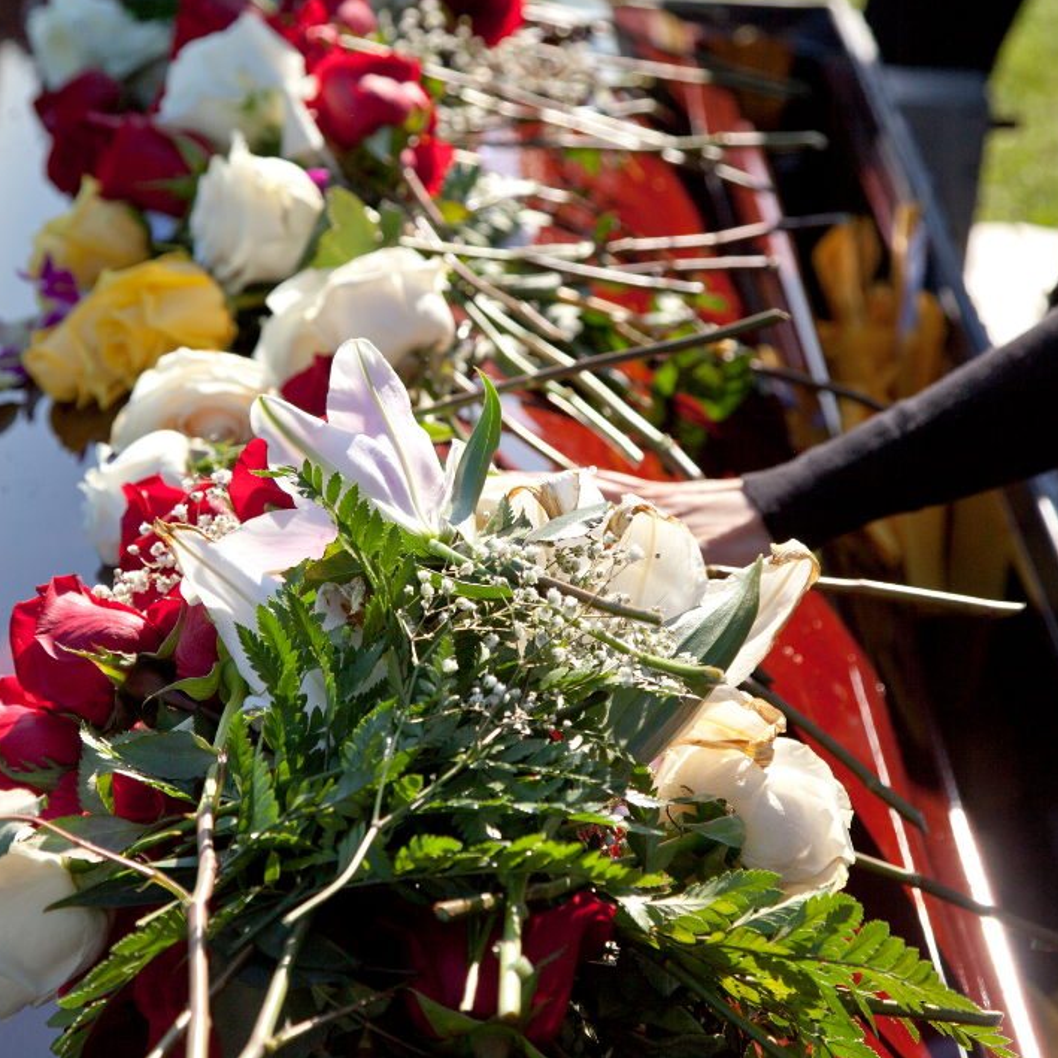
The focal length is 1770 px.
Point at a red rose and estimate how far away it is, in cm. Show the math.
Pixel: (537, 945)
Opposite edges: (414, 982), (612, 936)
Span in the image = sqrt((612 - 414)^2 + (982 - 936)^2) = 203 px
True span ≈ 5.9 cm
Distance from the camera = focal length * true span / span in the image = 1770 * 5.9 / 203 = 51.4 cm
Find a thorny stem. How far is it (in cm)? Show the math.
Pixel: (611, 360)
Opposite edges: (414, 411), (787, 315)
Span in the image = sqrt((787 - 414)^2 + (411 - 315)^2) = 385 px
True span ≈ 15.5 cm
Distance from the camera = focal length * true span / span in the image = 1770 * 15.5 / 385 = 71.3 cm
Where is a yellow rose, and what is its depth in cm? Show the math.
Pixel: (129, 330)
Opposite edges: (32, 378), (217, 285)
Span in the image = sqrt((217 - 32)^2 + (378 - 285)^2) = 207 px
True span ≈ 9.5 cm
Distance from the camera = focal length * true span / span in the image = 1770 * 9.5 / 207 = 81.2 cm
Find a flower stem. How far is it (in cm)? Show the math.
Pixel: (839, 752)
Opposite edges: (748, 679), (928, 828)
Span in the image = sqrt((928 - 748)^2 + (828 - 679)^2) = 234 px
True span ≈ 8.4 cm
Distance from the camera = focal length * true span / span in the image = 1770 * 8.4 / 234 = 63.5 cm
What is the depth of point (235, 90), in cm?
85.7
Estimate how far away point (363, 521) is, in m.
0.528
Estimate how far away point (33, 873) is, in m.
0.538
